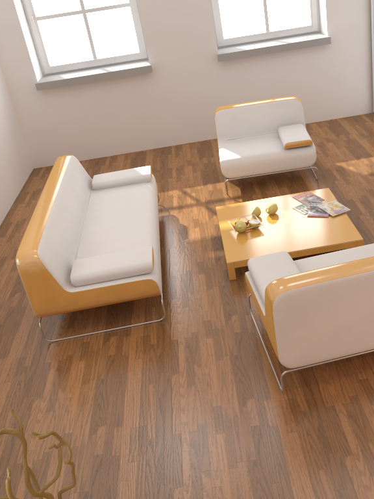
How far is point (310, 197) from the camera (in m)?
4.879
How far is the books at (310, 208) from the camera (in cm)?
473.2
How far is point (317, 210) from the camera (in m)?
4.645
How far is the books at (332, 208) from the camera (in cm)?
463.2
